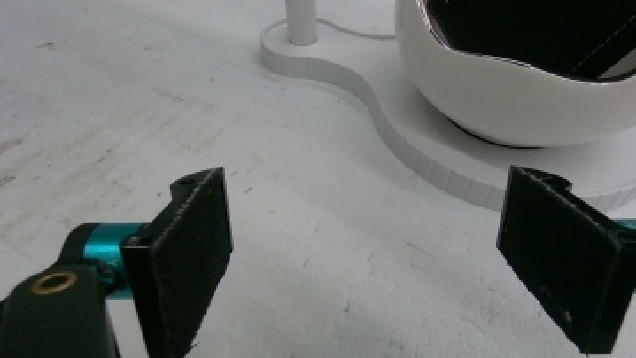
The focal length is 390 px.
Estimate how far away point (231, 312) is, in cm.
15.4
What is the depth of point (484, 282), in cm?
16.4
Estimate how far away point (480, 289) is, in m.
0.162
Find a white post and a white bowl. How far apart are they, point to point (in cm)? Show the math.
White post: at (300, 31), depth ≈ 25.3 cm
White bowl: at (527, 107), depth ≈ 14.9 cm
Difference in the image plane ≈ 12.5 cm
Depth difference = 25.3 - 14.9 = 10.4 cm
Distance = √(difference in the image plane² + depth difference²) = √(12.5² + 10.4²) = 16.3 cm
